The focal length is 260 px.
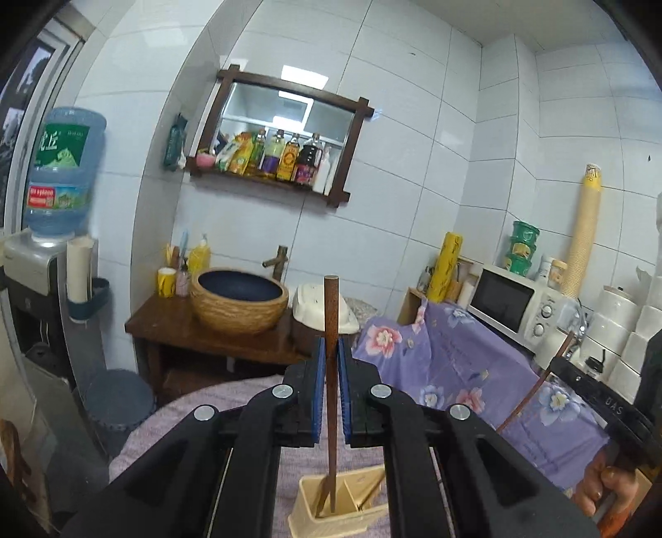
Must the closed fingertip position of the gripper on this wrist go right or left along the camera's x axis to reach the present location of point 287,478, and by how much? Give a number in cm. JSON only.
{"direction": "left", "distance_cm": 8.5}

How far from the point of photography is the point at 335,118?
1.080 meters

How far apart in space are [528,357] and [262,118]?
1.528 m

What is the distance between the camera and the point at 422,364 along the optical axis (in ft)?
3.322

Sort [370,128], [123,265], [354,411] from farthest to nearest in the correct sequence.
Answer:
[370,128]
[123,265]
[354,411]

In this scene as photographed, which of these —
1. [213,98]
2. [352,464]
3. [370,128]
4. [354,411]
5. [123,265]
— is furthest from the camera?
[370,128]

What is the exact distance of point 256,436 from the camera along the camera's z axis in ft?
0.176

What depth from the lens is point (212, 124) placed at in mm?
918

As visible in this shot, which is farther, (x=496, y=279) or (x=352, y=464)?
(x=496, y=279)

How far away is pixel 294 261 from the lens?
123.3 centimetres

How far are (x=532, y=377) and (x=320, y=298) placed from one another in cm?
81.4

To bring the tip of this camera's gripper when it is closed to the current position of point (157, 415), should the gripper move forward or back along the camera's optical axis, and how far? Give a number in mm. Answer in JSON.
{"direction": "forward", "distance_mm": 265}

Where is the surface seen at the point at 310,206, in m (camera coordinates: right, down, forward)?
(-0.103, -0.338, 1.176)

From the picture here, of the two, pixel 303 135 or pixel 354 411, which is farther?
pixel 303 135

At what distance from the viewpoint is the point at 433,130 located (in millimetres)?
1200

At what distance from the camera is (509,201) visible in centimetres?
101.6

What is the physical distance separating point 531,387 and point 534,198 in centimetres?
107.7

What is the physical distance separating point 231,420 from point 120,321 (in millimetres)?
1001

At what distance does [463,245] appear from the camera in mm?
1312

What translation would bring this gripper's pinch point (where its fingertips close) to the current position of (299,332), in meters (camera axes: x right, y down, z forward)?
(-0.106, 0.147, 0.702)

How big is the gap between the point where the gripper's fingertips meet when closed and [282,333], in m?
0.869

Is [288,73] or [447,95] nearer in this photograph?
[288,73]

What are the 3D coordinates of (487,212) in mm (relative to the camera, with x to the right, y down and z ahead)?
(845, -351, 1161)

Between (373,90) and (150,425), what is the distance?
1.590 m

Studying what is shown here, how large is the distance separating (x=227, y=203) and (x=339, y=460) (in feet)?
3.581

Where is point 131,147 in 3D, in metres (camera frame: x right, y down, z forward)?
(-0.655, -0.425, 0.554)

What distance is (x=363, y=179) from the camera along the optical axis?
3.933 ft
